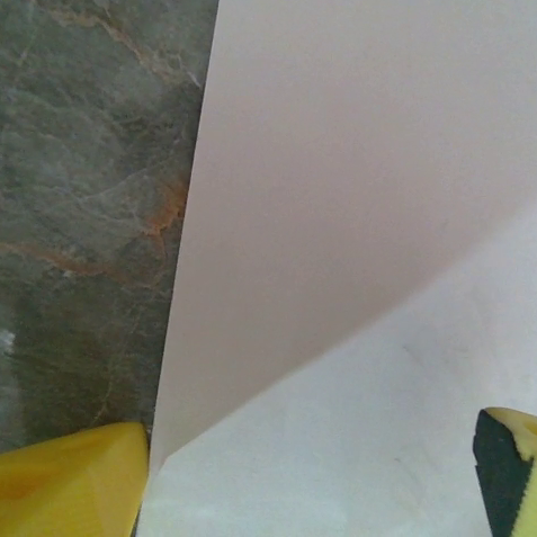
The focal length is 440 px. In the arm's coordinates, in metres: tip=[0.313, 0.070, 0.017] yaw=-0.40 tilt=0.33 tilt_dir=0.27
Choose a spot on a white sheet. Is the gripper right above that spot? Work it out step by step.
White sheet: pixel (399, 424)
Spot straight below the gripper: (300, 413)
Error right in the picture ~ 0.025 m
Error up in the picture ~ -0.007 m
Picture right, in the arm's axes = (cos(yaw), sin(yaw)) = (cos(-0.40), sin(-0.40)) = (0.921, -0.389)
Picture up, in the arm's axes = (-sin(yaw), cos(yaw)) = (0.389, 0.921)
Move = error right * picture right + error up * picture up = 0.025 * (0.921, -0.389) + (-0.007) * (0.389, 0.921) = (0.020, -0.016) m
New position = tip + move = (0.313, 0.070) + (0.020, -0.016) = (0.333, 0.054) m
Length of the move = sqrt(0.020**2 + (-0.016)**2) = 0.026 m
Lined up (within 0.02 m)? 0.026 >= 0.02, so no
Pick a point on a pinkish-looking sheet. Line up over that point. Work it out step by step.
Pinkish-looking sheet: pixel (376, 166)
Spot straight below the gripper: (300, 413)
Error right in the picture ~ 0.017 m
Error up in the picture ~ 0.054 m
Picture right, in the arm's axes = (cos(yaw), sin(yaw)) = (cos(-0.40), sin(-0.40)) = (0.921, -0.389)
Picture up, in the arm's axes = (-sin(yaw), cos(yaw)) = (0.389, 0.921)
Move = error right * picture right + error up * picture up = 0.017 * (0.921, -0.389) + 0.054 * (0.389, 0.921) = (0.037, 0.043) m
New position = tip + move = (0.313, 0.070) + (0.037, 0.043) = (0.350, 0.113) m
Length of the move = sqrt(0.037**2 + 0.043**2) = 0.057 m
Lined up before the move (within 0.02 m)? 0.057 >= 0.02, so no
